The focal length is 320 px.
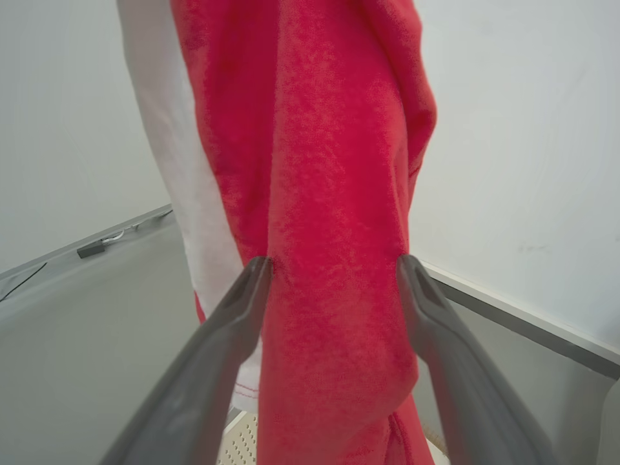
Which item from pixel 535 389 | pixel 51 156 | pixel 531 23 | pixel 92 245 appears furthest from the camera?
pixel 92 245

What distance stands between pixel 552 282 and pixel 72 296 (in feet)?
3.18

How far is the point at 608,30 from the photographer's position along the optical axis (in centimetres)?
36.0

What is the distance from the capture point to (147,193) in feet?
2.55

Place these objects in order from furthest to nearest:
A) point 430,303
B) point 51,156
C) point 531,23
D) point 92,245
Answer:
1. point 92,245
2. point 51,156
3. point 531,23
4. point 430,303

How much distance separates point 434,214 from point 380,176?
23.16 inches

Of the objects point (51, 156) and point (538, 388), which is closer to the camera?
point (538, 388)

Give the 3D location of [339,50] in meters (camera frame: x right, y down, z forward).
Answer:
(0.010, -0.061, 0.108)

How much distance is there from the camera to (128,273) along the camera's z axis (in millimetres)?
741

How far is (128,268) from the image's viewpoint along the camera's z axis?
75.5 cm

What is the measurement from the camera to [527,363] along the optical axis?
22.58 inches

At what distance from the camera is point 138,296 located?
2.199ft

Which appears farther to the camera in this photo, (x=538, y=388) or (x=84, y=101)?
(x=84, y=101)

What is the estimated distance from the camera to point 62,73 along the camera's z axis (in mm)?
612

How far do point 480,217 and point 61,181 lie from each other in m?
0.83

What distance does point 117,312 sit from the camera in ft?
2.10

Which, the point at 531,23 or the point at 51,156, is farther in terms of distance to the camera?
the point at 51,156

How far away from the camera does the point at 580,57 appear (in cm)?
39.2

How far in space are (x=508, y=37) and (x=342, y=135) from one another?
508 millimetres

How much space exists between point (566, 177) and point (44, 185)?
0.93 m

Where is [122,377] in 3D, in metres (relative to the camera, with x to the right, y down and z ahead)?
(-0.301, 0.232, 0.509)

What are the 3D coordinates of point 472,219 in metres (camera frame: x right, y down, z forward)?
(0.320, -0.028, 0.594)

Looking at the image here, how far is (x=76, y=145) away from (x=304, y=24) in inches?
28.59
